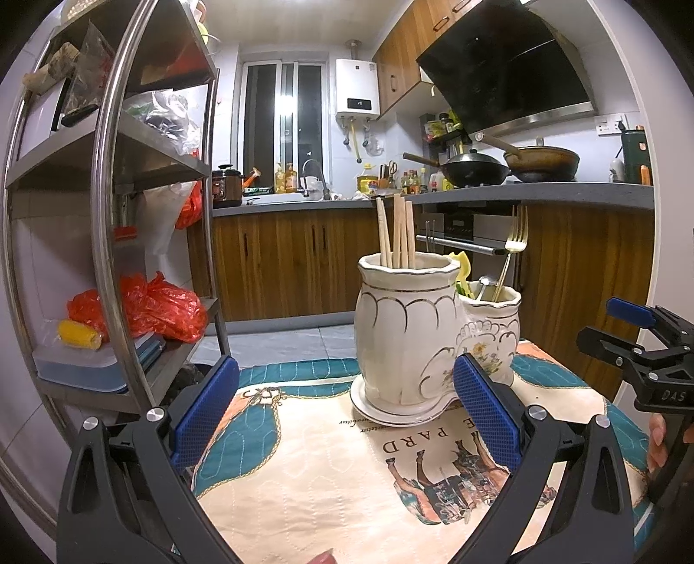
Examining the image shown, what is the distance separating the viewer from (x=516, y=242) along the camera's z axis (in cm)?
26.2

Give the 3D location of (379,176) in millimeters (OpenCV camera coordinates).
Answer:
(282, -846, 1976)

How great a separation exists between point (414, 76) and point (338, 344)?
5.566 ft

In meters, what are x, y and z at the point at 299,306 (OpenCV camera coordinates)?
(-0.274, 0.137, 1.634)

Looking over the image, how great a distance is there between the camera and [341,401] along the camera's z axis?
263 millimetres

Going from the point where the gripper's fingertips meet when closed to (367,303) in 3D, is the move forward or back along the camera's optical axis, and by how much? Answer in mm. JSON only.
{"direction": "forward", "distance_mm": 76}

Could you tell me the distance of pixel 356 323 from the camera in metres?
0.220

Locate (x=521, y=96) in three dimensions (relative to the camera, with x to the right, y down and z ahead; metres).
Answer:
(0.828, -0.875, 0.803)

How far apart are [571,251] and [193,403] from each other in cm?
67.8

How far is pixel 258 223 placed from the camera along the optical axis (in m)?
1.462

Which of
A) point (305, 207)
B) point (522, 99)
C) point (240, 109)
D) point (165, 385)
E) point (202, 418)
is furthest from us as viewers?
point (240, 109)

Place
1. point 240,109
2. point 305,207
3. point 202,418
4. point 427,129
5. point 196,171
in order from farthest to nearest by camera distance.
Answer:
point 240,109, point 427,129, point 305,207, point 196,171, point 202,418

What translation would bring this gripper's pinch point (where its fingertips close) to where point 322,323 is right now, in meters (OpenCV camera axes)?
(-0.136, 0.218, 1.563)

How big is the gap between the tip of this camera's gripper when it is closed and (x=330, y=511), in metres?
0.123

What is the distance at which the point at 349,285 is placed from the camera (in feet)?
5.482

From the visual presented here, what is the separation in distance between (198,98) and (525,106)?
200.5 centimetres

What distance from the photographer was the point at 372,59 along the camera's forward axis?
5.663 feet

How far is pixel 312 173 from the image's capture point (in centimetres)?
208.0

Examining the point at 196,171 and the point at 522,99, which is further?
the point at 522,99

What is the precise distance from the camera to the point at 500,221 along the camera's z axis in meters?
0.669

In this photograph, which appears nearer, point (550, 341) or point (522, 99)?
point (550, 341)

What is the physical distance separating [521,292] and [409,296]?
0.612 meters

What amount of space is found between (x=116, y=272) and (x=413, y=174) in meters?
1.912

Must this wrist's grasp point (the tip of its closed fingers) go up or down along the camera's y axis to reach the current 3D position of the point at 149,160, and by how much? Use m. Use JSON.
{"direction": "up", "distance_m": 0.302}

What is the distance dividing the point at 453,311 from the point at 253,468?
20.5 cm

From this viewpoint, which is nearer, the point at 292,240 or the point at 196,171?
the point at 196,171

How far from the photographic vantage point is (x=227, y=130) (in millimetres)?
1636
